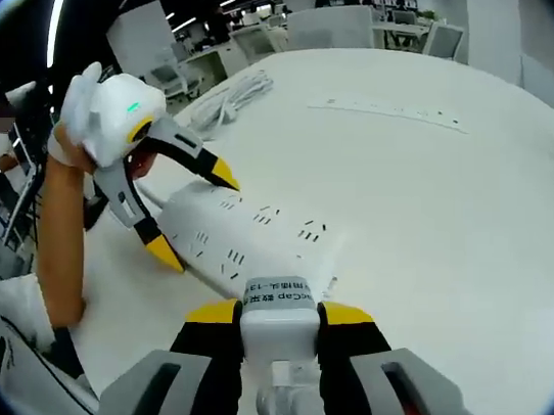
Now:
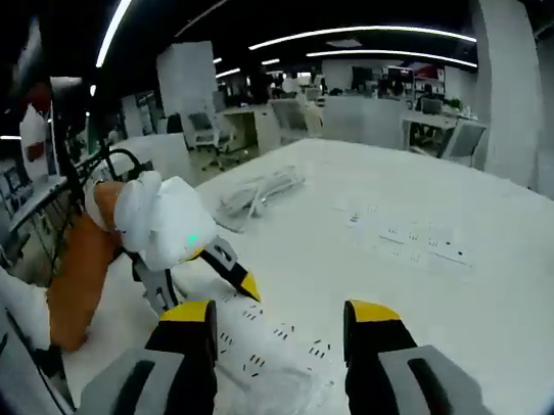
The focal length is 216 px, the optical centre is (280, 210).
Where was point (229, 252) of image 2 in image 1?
[194, 141]
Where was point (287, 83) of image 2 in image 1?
[247, 18]
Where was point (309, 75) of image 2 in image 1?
[269, 6]
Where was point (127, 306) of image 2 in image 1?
[112, 249]
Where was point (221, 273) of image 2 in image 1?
[190, 167]
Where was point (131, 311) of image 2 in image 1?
[116, 252]
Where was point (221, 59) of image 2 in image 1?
[173, 14]
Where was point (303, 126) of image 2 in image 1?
[269, 48]
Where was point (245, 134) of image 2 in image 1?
[214, 74]
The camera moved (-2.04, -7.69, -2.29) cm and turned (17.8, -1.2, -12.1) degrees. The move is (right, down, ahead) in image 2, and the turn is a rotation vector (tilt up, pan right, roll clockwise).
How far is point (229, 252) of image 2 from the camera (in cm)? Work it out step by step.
Same point in image 1: (194, 141)
Lens distortion: too large to triangulate
Depth by eye: about 24.8 cm
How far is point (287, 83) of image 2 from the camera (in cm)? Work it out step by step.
Same point in image 1: (247, 18)
Lens distortion: too large to triangulate
Depth by eye: about 427.0 cm
